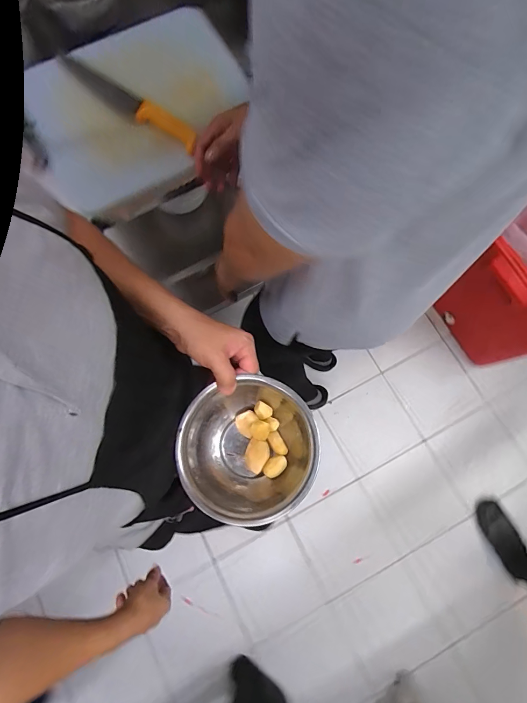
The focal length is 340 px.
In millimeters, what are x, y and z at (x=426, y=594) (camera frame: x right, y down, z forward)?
(559, 834, 1180)

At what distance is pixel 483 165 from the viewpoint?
154 millimetres

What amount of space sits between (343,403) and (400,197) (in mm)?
1223

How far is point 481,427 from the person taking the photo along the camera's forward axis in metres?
1.299

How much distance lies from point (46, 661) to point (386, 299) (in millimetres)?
567

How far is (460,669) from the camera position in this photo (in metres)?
1.133

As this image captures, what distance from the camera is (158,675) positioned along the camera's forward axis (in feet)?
3.701

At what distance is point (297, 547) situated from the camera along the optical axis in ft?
4.012

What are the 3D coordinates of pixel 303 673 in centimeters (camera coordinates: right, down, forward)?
(13.0, 105.7, 112.9)

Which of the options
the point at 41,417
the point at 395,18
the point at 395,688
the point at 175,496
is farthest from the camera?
the point at 395,688

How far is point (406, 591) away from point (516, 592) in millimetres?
377

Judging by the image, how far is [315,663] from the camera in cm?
113.9

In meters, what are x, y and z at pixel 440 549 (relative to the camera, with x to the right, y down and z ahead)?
(0.630, 0.705, 1.224)

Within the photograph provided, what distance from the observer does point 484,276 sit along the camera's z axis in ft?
3.470

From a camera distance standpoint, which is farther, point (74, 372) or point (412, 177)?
point (74, 372)

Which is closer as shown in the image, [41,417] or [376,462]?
[41,417]

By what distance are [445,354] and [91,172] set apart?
4.285ft

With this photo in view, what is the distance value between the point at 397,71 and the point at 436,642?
1.551 metres

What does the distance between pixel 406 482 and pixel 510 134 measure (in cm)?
133.4

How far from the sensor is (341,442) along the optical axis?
130.7 centimetres

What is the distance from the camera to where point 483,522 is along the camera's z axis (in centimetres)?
123.8

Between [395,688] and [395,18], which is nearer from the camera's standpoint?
[395,18]

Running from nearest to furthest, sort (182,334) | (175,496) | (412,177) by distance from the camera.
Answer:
(412,177)
(182,334)
(175,496)
